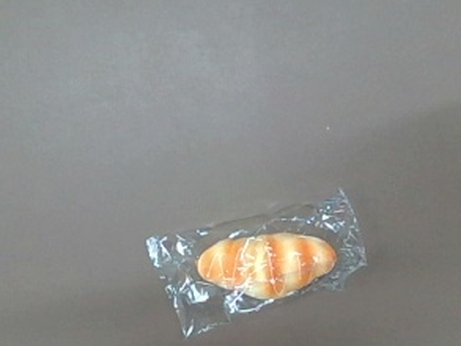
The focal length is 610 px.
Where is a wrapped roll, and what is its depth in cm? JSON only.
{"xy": [263, 265], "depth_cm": 59.3}
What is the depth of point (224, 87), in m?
0.605
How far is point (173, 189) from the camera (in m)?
0.615
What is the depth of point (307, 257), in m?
0.593
